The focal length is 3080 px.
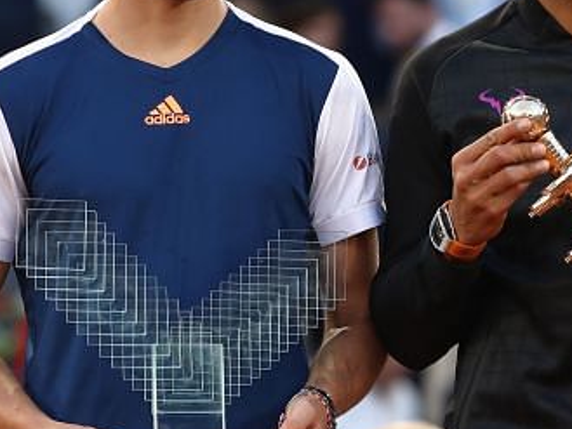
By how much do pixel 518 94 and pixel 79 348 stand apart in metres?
0.95

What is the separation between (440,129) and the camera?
585 centimetres

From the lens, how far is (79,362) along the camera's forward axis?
5.63 meters

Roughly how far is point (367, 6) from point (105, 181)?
816 cm

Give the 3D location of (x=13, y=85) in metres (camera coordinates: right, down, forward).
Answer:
(-0.51, -0.24, 5.73)

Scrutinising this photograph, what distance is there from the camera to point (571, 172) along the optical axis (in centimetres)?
537

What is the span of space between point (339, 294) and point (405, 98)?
0.40 metres

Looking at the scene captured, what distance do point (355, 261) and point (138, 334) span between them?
509 mm

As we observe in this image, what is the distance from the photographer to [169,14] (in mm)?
5758

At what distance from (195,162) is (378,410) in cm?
558

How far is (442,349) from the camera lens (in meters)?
5.84

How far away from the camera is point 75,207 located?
18.5 feet

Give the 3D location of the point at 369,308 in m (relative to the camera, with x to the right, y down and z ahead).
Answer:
(0.16, 0.18, 5.88)

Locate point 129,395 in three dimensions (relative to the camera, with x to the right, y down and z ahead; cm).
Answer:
(-28, 33, 560)

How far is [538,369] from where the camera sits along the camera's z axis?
5.72 metres

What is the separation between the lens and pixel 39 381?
5.71m

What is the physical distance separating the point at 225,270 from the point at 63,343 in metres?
0.33

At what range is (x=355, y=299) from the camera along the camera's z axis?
590 centimetres
